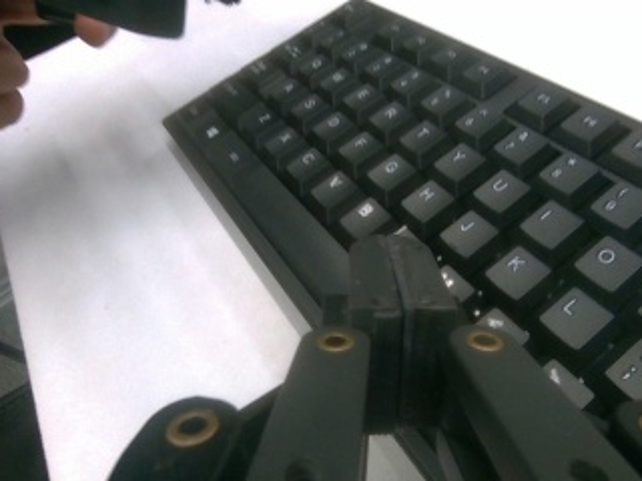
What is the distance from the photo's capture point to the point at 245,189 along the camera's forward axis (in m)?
0.17

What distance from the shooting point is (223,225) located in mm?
190

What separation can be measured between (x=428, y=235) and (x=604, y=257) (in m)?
0.05

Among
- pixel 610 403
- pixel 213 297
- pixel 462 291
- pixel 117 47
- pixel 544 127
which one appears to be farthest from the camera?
pixel 117 47

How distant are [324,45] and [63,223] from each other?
0.508 feet

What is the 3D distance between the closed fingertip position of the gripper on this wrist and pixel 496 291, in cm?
3.5

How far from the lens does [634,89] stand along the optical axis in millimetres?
174

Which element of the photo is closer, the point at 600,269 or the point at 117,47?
the point at 600,269

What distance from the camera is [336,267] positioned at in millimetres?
141

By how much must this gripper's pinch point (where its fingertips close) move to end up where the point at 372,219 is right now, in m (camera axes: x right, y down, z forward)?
(0.002, -0.014, 0.033)

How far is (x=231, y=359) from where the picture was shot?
0.15 meters

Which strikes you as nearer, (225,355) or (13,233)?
(225,355)

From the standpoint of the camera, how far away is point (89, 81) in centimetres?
30.2

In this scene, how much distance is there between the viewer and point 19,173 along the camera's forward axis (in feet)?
0.84

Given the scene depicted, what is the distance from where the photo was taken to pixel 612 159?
0.433 feet

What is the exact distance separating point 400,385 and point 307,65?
0.17 metres

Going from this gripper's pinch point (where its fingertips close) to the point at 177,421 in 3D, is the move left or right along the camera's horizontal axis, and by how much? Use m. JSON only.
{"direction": "left", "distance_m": 0.034}

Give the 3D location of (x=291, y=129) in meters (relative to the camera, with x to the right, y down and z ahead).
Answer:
(-0.012, -0.047, 0.184)

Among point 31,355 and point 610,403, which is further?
point 31,355

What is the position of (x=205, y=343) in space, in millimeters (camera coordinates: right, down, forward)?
(-41, 37, 159)

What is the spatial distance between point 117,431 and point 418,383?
118 millimetres

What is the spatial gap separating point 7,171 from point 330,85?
19.9cm

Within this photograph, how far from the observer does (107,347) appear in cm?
16.9

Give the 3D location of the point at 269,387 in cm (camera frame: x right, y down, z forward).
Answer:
(-1.6, 4.8, 14.2)

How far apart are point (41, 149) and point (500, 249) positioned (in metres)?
0.27

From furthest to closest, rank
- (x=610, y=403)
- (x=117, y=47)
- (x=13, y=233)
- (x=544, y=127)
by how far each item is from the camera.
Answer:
(x=117, y=47)
(x=13, y=233)
(x=544, y=127)
(x=610, y=403)

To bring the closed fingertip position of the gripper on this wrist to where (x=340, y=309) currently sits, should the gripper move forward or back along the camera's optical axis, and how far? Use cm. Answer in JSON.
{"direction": "back", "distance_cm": 2.9}
